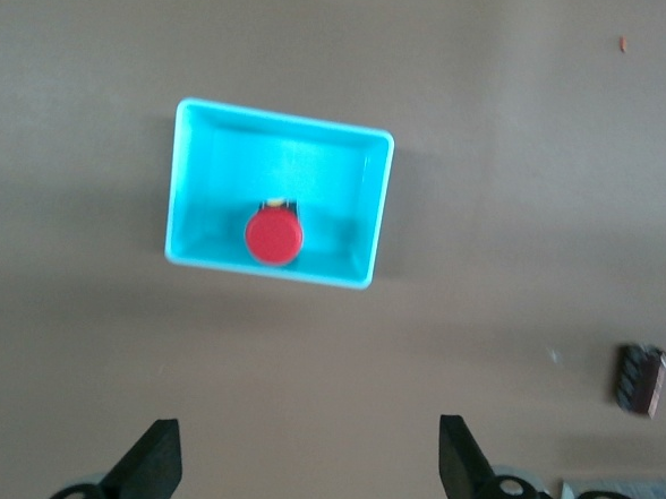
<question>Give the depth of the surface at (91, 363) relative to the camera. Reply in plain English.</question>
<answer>The range from the camera to the surface at (91, 363) is 384 millimetres.</answer>
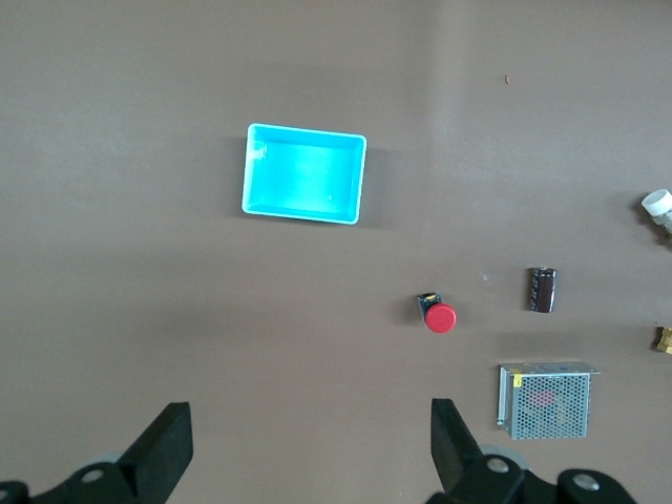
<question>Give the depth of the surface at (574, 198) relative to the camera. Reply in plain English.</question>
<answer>The range from the camera to the surface at (574, 198) is 574 millimetres.</answer>
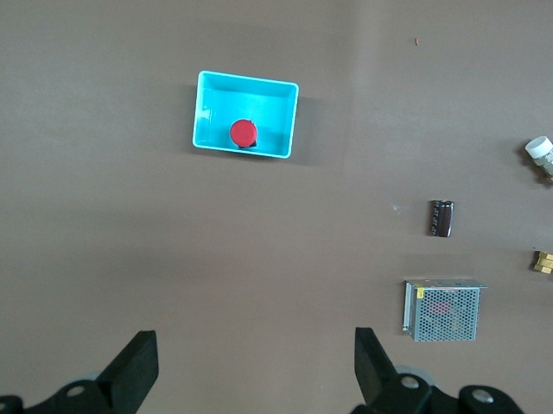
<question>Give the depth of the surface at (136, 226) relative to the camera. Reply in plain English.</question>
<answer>The range from the camera to the surface at (136, 226) is 569 millimetres.</answer>
